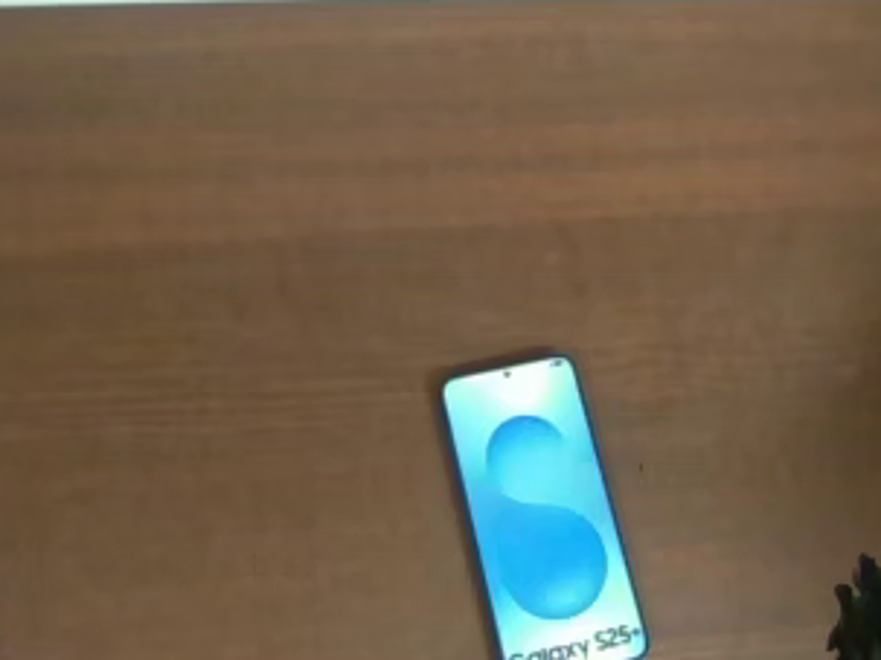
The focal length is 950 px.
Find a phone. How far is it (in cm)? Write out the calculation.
Location: (536, 495)
Edge pixels: (472, 536), (608, 502)
Apparent span = √((608 − 472)² + (536 − 502)²) = 140 px
Real span ≈ 7.3 cm
Depth = focal length × real span / apparent span = 950 × 7.3 / 140 = 49.5 cm
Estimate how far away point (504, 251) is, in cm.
53.6
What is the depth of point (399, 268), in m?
0.525
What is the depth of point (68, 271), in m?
0.500
